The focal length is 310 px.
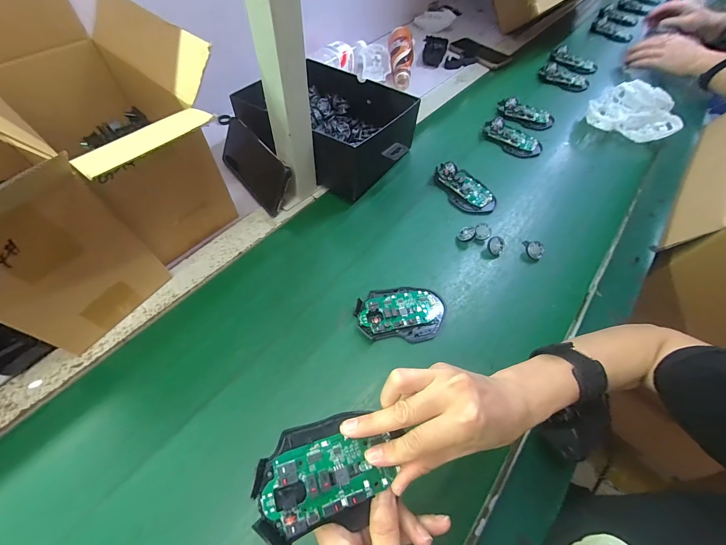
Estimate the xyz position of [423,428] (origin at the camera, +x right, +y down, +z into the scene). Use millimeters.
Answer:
(43, 110, 219)

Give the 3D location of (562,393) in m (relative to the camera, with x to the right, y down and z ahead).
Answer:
(0.172, 0.105, 0.268)

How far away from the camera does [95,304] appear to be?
1.106ft

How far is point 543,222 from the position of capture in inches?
21.08

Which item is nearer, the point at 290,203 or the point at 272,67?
the point at 272,67

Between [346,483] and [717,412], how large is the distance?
0.32m

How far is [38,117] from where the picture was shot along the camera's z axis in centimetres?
41.3

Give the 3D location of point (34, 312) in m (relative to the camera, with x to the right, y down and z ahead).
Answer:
(-0.310, 0.037, 0.291)

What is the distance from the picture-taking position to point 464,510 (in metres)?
0.32

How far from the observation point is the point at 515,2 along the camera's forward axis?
92.9 cm

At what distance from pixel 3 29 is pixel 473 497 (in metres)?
0.74

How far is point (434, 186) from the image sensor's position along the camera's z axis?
0.54 m

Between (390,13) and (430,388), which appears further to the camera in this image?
(390,13)

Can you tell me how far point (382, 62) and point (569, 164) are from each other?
505 millimetres

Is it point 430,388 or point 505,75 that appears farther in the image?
point 505,75

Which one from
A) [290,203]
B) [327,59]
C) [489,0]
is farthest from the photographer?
[489,0]

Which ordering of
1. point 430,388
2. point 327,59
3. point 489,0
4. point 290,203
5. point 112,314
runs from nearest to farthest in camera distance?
point 430,388 → point 112,314 → point 290,203 → point 327,59 → point 489,0

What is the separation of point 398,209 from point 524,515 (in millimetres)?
410

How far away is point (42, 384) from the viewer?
1.088 feet

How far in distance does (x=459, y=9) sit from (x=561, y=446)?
4.617 feet

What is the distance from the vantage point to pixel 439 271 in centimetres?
43.9

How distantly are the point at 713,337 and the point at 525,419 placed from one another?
0.75 meters

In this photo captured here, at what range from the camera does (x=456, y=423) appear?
0.685 feet
